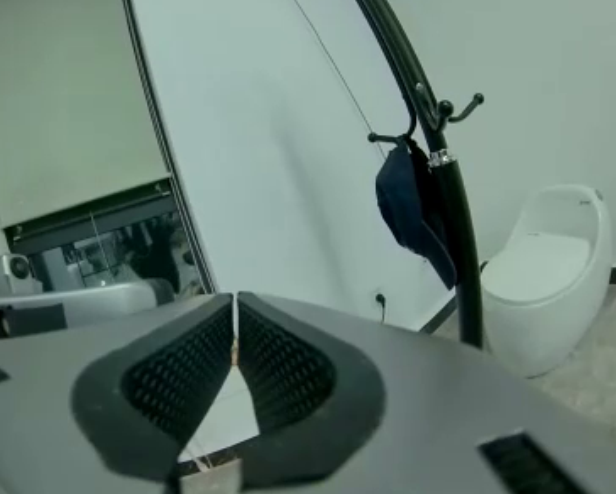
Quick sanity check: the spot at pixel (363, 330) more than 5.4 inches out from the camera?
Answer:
No.
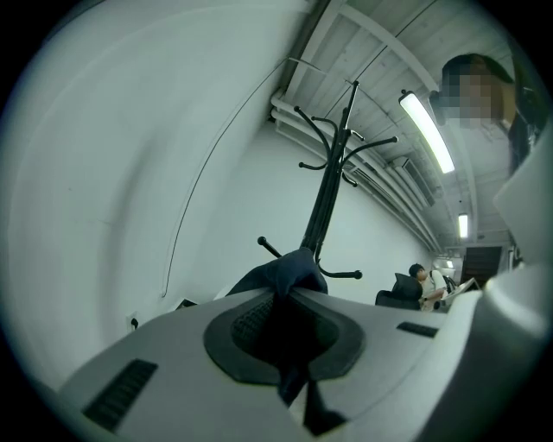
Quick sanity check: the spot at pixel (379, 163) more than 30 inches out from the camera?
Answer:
Yes.
